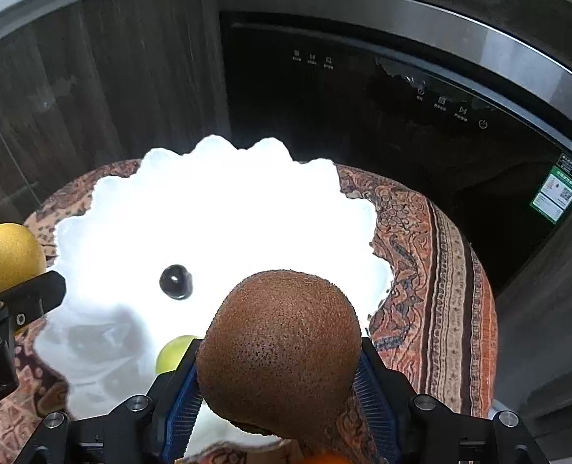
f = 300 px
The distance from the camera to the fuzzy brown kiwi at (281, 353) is 8.0 centimeters.
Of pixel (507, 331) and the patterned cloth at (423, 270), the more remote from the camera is pixel (507, 331).
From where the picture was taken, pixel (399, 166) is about 40.7 centimeters away.
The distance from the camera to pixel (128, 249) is 26.9 centimeters.
